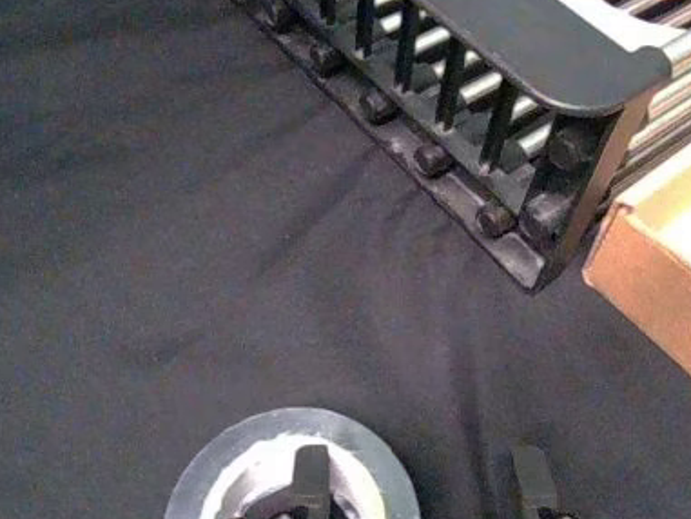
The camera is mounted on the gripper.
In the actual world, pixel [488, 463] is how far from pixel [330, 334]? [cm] 5.9
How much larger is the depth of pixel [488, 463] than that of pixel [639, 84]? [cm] 3.8
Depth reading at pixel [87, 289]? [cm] 22.3
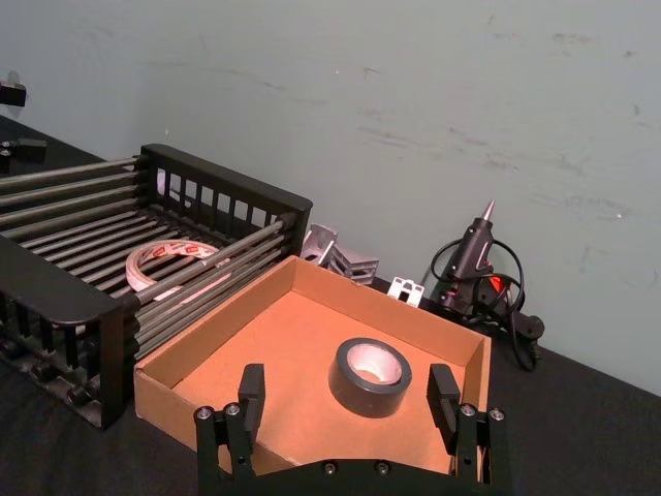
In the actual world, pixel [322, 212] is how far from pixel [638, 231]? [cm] 33.1
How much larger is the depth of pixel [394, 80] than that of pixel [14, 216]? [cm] 8.5
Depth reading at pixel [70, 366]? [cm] 24.9
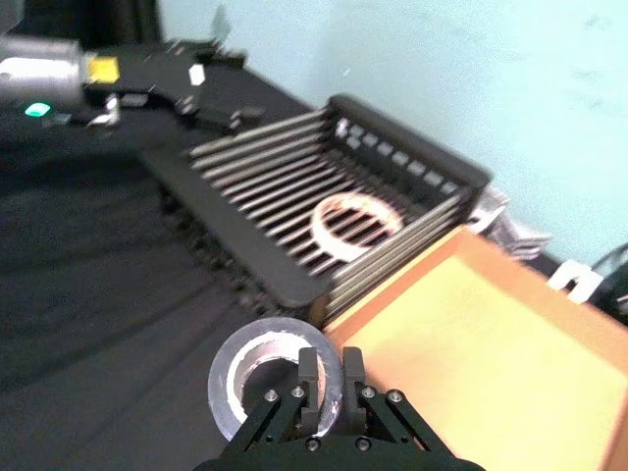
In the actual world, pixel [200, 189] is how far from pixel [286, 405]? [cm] 21.0
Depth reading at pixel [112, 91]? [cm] 32.6
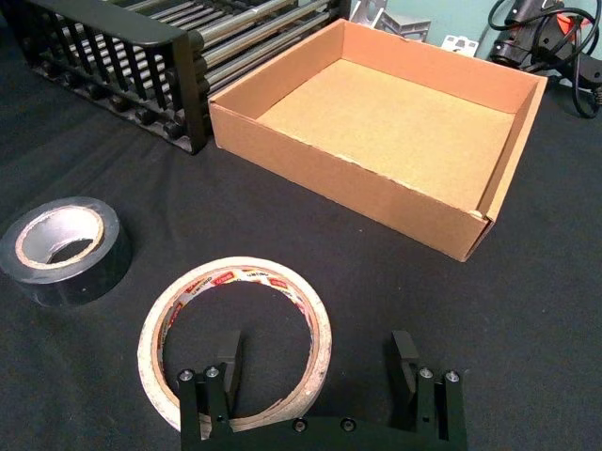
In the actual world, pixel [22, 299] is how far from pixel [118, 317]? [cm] 5.4
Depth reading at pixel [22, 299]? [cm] 19.6
